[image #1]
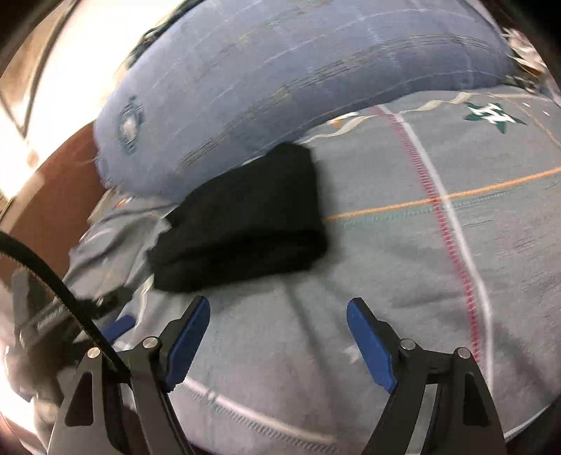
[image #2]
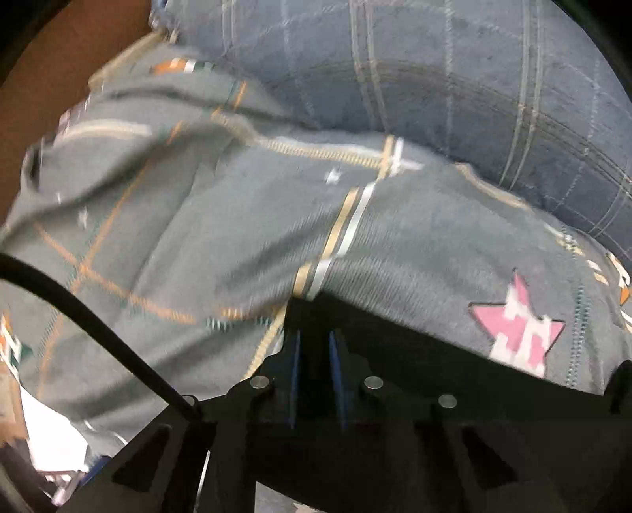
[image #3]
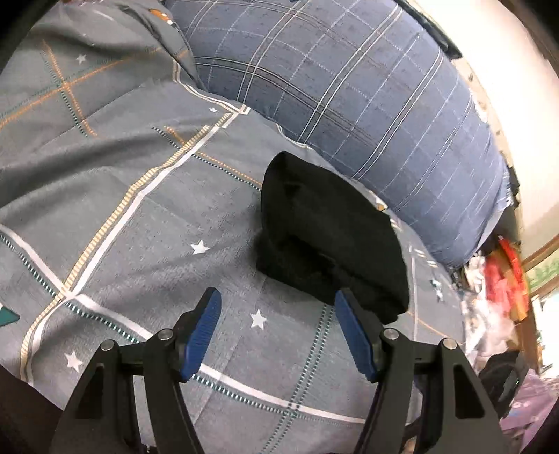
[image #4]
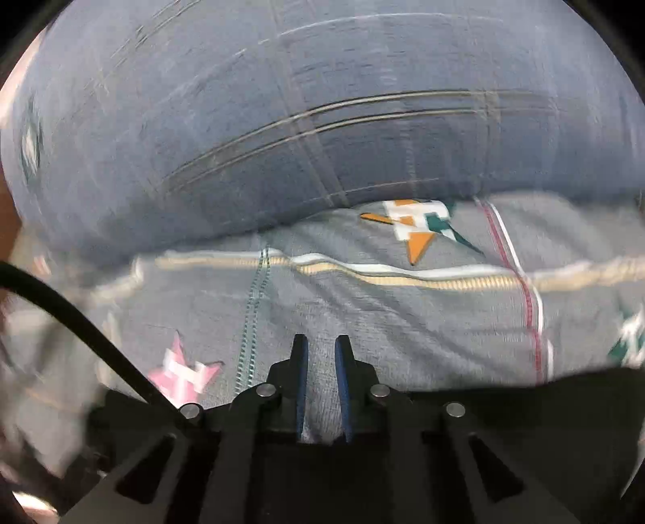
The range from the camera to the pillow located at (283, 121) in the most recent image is 15.1 centimetres.
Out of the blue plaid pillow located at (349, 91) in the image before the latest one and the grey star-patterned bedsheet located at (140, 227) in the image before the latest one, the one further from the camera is the blue plaid pillow.
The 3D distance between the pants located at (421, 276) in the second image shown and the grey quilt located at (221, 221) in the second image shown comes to 15.7 centimetres.
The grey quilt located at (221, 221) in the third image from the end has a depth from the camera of 18.7 centimetres.
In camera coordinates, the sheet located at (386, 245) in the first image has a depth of 15.2 centimetres.
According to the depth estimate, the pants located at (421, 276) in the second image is 14.5 centimetres from the camera.
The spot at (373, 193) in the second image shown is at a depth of 17.5 centimetres.
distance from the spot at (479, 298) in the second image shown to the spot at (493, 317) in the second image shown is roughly 1.7 centimetres
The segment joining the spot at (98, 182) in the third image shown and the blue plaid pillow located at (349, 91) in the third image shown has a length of 43.3 centimetres.
